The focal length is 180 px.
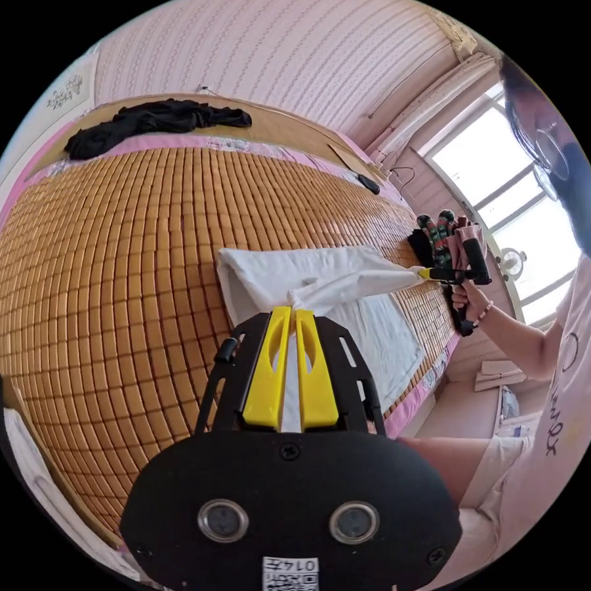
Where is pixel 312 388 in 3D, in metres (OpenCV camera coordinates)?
(0.007, 0.038, 0.069)

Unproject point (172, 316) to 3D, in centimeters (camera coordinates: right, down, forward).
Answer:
(-19.2, 3.0, 25.1)

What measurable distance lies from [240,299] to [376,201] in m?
0.939

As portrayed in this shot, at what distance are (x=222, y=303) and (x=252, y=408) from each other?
0.857ft

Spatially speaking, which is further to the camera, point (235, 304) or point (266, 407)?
point (235, 304)

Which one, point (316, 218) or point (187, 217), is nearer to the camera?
point (187, 217)

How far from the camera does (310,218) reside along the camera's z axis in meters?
0.518

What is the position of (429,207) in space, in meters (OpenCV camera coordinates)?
(1.381, -0.934, 1.512)

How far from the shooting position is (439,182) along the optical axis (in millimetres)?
1350

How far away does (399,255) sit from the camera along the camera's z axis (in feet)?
2.372

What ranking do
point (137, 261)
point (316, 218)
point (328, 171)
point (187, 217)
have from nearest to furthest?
point (137, 261)
point (187, 217)
point (316, 218)
point (328, 171)

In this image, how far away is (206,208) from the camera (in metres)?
0.364

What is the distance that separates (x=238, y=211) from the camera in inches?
16.00

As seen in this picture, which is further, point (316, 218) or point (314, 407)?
point (316, 218)

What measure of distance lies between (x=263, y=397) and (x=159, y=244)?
0.350m

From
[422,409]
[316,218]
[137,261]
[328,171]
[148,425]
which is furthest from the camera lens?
[422,409]

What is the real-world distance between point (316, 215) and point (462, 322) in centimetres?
94.3

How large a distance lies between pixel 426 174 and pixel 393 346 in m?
2.068

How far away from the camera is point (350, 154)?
1140 millimetres

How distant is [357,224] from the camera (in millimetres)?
641

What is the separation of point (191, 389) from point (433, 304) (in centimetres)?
93.3

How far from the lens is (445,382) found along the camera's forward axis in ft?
5.150

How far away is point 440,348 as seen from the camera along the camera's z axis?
613 mm
